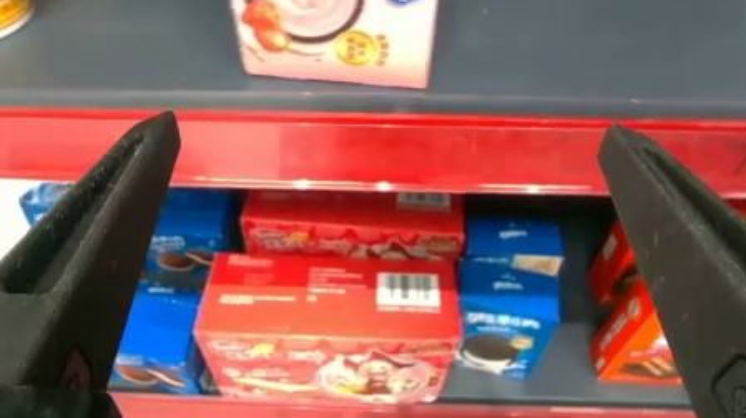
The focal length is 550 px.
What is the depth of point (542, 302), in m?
0.528
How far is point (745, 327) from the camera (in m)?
0.078
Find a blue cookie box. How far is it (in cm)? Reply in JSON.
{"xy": [509, 296], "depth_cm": 53.3}
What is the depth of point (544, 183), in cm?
27.3
